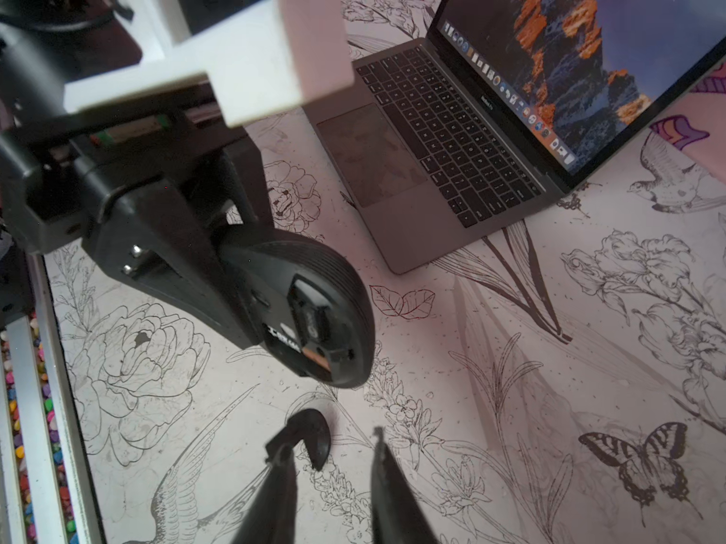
the small black stub @ (317, 440) left-right offset = left by 0.015 metres
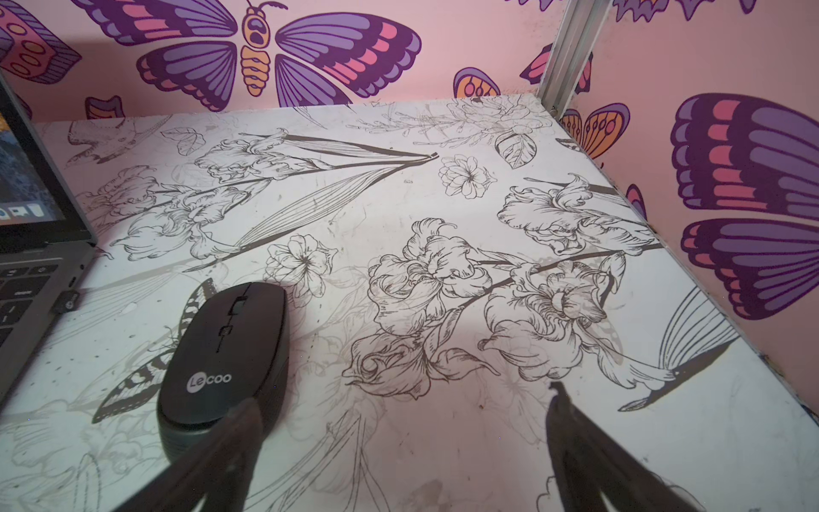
the wireless mouse receiver @ (67, 301) left-right offset = left by 0.227 metres
